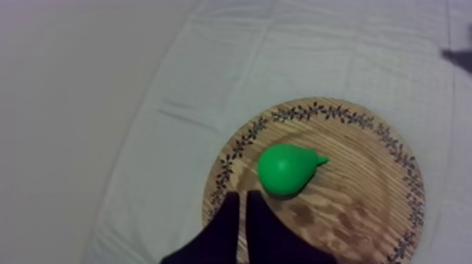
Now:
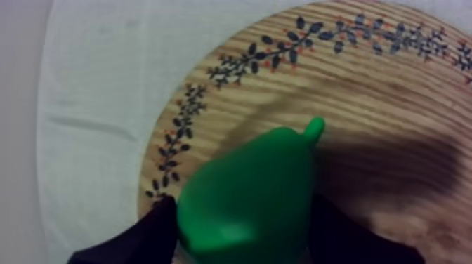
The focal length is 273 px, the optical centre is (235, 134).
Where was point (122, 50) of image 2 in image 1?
[226, 90]
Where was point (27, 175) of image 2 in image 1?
[119, 137]
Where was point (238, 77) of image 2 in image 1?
[283, 119]
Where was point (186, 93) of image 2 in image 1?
[258, 120]
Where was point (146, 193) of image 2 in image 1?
[220, 160]
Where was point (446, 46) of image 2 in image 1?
[373, 124]
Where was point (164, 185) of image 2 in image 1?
[232, 158]
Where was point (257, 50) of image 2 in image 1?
[295, 110]
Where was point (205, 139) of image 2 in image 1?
[261, 141]
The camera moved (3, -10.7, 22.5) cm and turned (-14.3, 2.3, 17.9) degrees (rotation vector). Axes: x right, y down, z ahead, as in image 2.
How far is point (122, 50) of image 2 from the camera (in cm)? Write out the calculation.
Match in image 1: (226, 90)
Lens distortion: too large to triangulate
Estimated depth ≈ 24.0 cm
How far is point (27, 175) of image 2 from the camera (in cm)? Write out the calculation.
Match in image 1: (119, 137)
Lens distortion: too large to triangulate
Estimated depth ≈ 31.3 cm
